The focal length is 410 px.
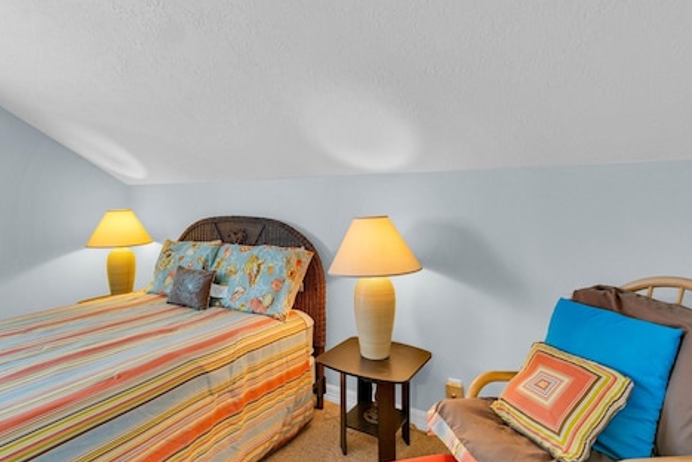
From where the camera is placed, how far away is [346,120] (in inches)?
79.4

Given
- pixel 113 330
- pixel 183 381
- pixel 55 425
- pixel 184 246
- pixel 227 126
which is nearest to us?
pixel 55 425

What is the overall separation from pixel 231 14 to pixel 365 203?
1245 mm

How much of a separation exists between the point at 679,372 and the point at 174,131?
262cm

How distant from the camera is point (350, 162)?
235 centimetres

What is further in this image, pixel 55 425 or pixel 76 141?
pixel 76 141

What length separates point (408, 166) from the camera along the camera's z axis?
7.39 ft

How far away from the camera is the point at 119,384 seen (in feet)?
4.79

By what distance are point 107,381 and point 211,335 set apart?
0.54 meters

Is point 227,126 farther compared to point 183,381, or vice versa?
point 227,126

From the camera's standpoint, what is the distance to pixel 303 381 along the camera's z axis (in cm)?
230

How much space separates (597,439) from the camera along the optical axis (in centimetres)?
125

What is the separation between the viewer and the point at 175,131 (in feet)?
8.30

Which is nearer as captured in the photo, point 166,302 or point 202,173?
point 166,302

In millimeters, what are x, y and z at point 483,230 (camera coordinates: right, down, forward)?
(692, -5, 2123)

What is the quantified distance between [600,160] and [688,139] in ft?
0.96

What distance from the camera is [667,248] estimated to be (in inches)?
68.7

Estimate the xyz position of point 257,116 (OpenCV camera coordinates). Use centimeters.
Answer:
(-48, -62, 218)

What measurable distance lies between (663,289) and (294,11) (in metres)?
1.83

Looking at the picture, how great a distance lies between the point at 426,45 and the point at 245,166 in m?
1.58

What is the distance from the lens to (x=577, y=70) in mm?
1477

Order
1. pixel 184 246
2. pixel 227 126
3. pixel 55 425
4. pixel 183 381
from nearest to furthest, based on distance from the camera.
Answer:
pixel 55 425
pixel 183 381
pixel 227 126
pixel 184 246

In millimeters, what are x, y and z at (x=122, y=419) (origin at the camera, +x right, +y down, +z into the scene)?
(-794, 668, 1416)
